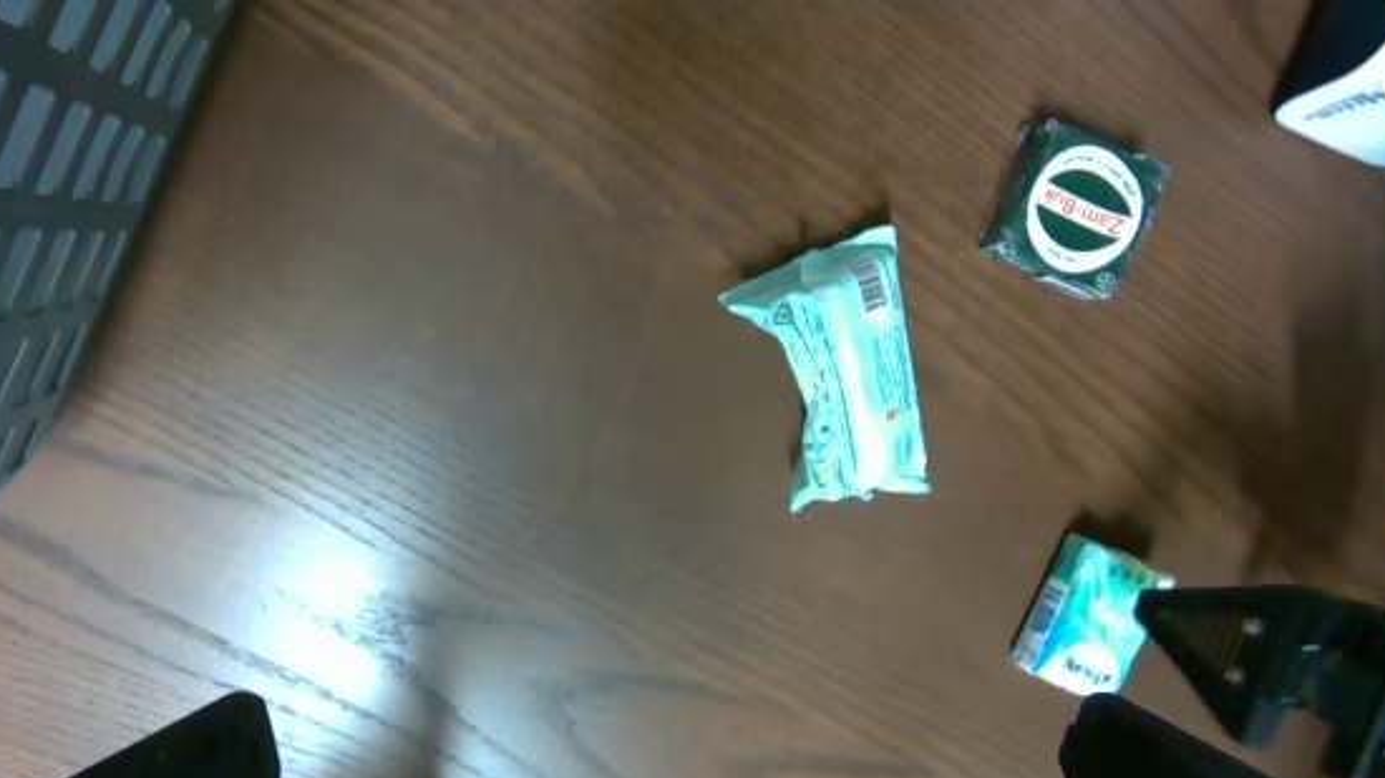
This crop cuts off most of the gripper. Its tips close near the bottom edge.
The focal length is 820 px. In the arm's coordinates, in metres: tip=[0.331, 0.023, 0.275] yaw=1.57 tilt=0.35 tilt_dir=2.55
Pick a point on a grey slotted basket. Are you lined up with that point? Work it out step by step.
Grey slotted basket: at (21, 96)
Spot straight below the gripper: (536, 424)
Error right in the picture ≈ -0.131 m
Error up in the picture ≈ 0.102 m
Picture right, in the arm's axes = (cos(yaw), sin(yaw)) = (cos(1.57), sin(1.57)) = (0.001, 1.000)
Picture up, in the arm's axes = (-sin(yaw), cos(yaw)) = (-1.000, 0.001)
Move = error right × picture right + error up × picture up = -0.131 × (0.001, 1.000) + 0.102 × (-1.000, 0.001) = (-0.102, -0.131) m
Goal = tip + move = (0.331, 0.023) + (-0.102, -0.131) = (0.229, -0.108) m
Length of the move = √((-0.102)² + (-0.131)²) = 0.166 m
Lined up (within 0.02 m)? 0.166 ≥ 0.02, so no
